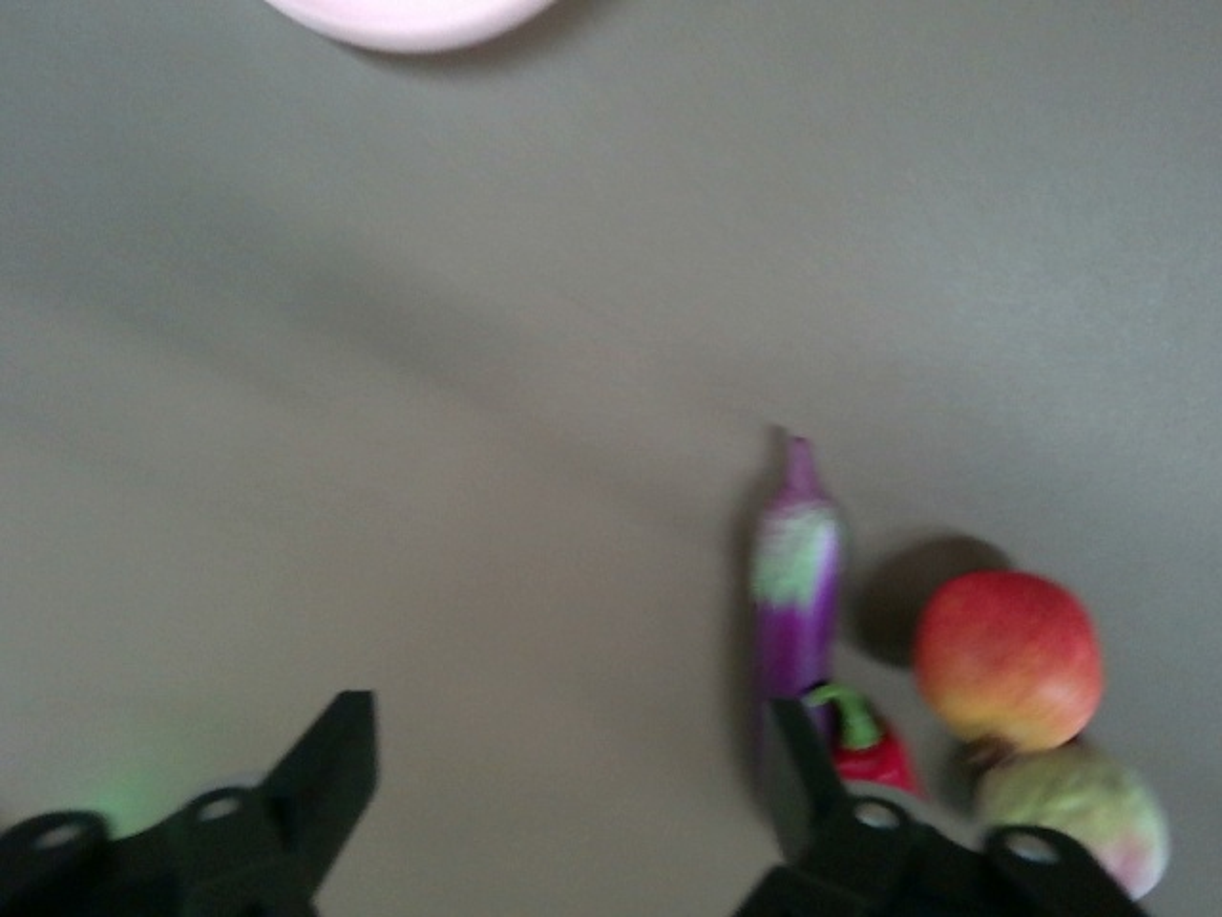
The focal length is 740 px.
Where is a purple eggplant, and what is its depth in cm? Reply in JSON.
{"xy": [799, 539], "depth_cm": 32.8}
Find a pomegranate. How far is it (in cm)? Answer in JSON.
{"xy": [1007, 660], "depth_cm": 30.6}
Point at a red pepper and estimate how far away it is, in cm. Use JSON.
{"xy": [867, 753], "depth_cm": 36.6}
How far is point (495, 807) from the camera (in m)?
0.431
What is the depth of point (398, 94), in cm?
30.9
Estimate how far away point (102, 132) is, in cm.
32.3
